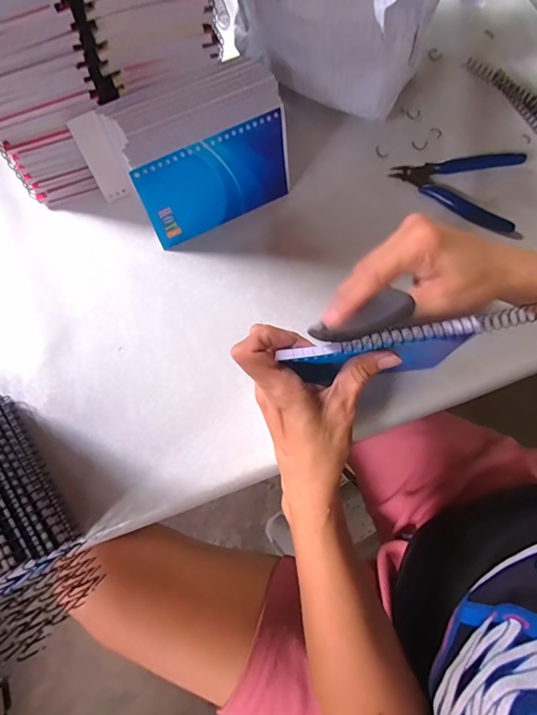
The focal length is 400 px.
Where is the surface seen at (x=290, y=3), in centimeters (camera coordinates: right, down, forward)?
(1.7, -26.9, 30.1)

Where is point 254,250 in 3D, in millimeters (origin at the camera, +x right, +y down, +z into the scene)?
(-13, -98, 362)

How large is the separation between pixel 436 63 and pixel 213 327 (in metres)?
0.389

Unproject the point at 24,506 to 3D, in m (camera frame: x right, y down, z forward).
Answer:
(-0.152, 0.093, 0.247)

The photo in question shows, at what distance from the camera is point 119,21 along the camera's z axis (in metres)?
0.275

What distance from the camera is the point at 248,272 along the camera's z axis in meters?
0.354

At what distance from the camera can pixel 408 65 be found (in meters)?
0.363

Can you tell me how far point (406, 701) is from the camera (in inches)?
9.95

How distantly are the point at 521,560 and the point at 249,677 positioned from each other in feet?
0.735

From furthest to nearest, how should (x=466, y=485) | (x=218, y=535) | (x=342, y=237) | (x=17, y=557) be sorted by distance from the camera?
(x=218, y=535)
(x=466, y=485)
(x=342, y=237)
(x=17, y=557)

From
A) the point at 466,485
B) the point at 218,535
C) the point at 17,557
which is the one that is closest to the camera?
the point at 17,557

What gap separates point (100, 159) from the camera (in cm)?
33.7

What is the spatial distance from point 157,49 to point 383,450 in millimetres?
459

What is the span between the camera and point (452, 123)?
40.6 centimetres

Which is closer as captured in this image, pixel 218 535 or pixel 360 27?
pixel 360 27

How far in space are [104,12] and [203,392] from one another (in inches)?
10.76

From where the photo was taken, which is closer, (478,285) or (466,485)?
(478,285)

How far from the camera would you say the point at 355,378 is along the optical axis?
0.854 ft

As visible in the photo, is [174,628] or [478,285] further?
[174,628]

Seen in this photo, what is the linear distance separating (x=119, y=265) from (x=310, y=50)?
0.245m

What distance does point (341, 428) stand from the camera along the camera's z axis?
0.844 feet

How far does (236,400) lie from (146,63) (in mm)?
271

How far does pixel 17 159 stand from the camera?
1.054ft
